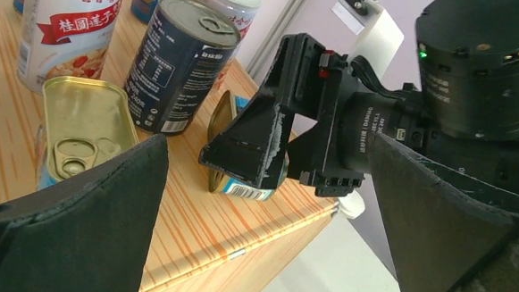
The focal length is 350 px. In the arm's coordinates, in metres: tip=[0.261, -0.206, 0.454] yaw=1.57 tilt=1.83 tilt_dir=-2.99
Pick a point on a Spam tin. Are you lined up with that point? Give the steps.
Spam tin: pixel (87, 128)
Going straight down, the gripper lands at: (161, 287)
Offset right in the picture ≈ -0.081 m
Offset up in the picture ≈ 0.064 m
Picture right, in the arm's axes = (cos(yaw), sin(yaw)) = (cos(1.57), sin(1.57)) = (0.001, 1.000)
Picture up, in the arm's axes = (-sin(yaw), cos(yaw)) = (-1.000, 0.001)
Move = offset right × picture right + offset up × picture up = -0.081 × (0.001, 1.000) + 0.064 × (-1.000, 0.001) = (-0.064, -0.081) m
Target = tip + move = (0.261, -0.206) + (-0.064, -0.081) = (0.197, -0.287) m
Length of the move = √((-0.064)² + (-0.081)²) = 0.103 m
Lined up (within 0.02 m)? 0.103 ≥ 0.02, so no
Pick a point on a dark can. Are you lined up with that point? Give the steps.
Dark can: pixel (189, 43)
Going straight down, the gripper lands at: (161, 287)
Offset right in the picture ≈ -0.047 m, after correcting for the viewing angle (in raw pixels, the point is right of the landing spot)
Offset up in the picture ≈ 0.132 m
Picture right, in the arm's axes = (cos(yaw), sin(yaw)) = (cos(1.57), sin(1.57)) = (0.001, 1.000)
Picture up, in the arm's axes = (-sin(yaw), cos(yaw)) = (-1.000, 0.001)
Move = offset right × picture right + offset up × picture up = -0.047 × (0.001, 1.000) + 0.132 × (-1.000, 0.001) = (-0.132, -0.047) m
Target = tip + move = (0.261, -0.206) + (-0.132, -0.047) = (0.129, -0.253) m
Length of the move = √((-0.132)² + (-0.047)²) = 0.140 m
Lined up (within 0.02 m)? 0.140 ≥ 0.02, so no
